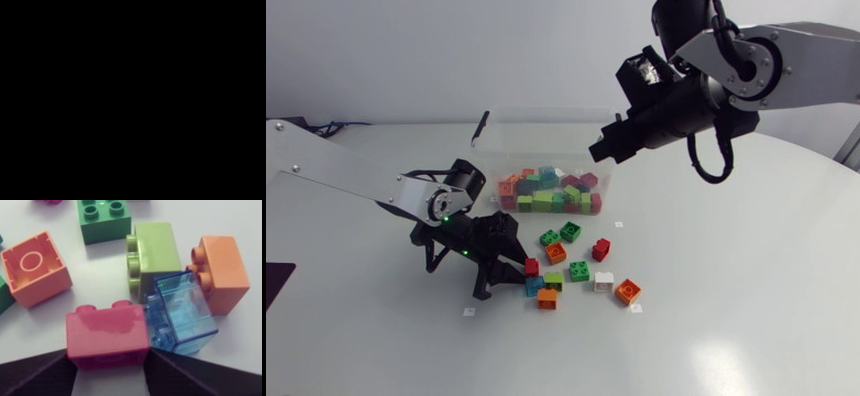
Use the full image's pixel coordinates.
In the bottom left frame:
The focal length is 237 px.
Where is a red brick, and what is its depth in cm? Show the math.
Position in the image: (108, 333)
Opposite edges: (67, 340), (146, 331)
Span in the image = √((146 − 67)² + (340 − 331)²) = 80 px
True span ≈ 3.3 cm
Distance = focal length × true span ÷ span in the image = 237 × 3.3 ÷ 80 = 9.8 cm
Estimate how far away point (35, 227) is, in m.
0.167
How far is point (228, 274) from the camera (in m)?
0.101
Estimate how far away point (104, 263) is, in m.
0.146
